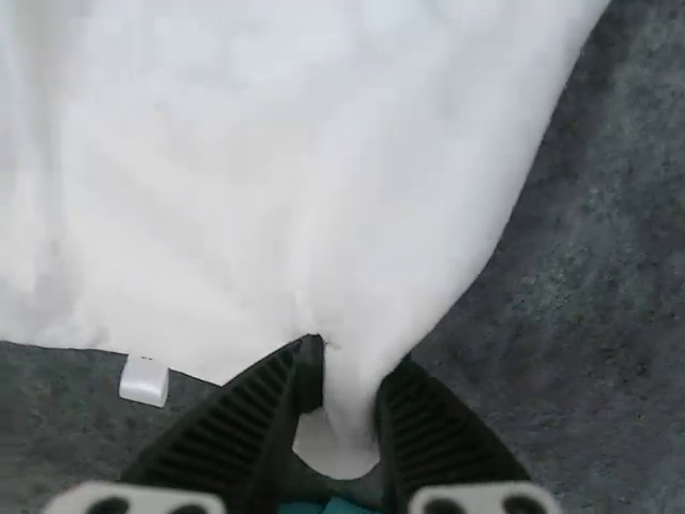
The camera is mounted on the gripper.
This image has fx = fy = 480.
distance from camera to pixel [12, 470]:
21.7 centimetres
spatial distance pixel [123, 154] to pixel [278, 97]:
5.1 centimetres
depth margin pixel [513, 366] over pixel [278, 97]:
5.6 centimetres
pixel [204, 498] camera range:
7.3 centimetres
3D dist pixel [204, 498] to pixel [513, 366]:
14.5 centimetres
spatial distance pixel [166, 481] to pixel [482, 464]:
5.3 centimetres
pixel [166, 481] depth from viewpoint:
7.8 centimetres
